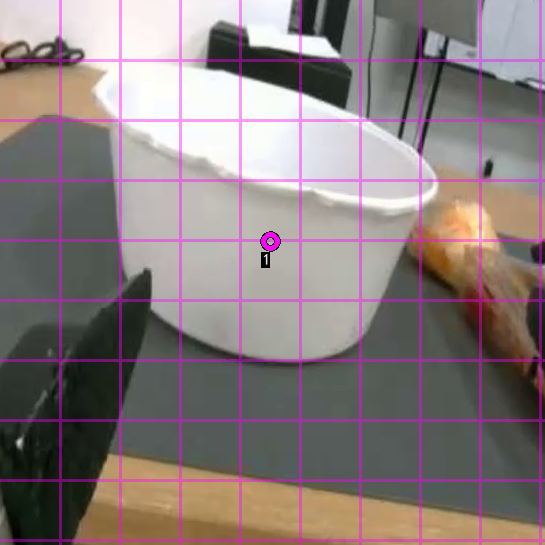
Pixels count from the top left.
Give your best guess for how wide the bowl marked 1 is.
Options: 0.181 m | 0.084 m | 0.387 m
0.181 m

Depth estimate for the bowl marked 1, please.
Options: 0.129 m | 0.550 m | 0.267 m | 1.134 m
0.267 m

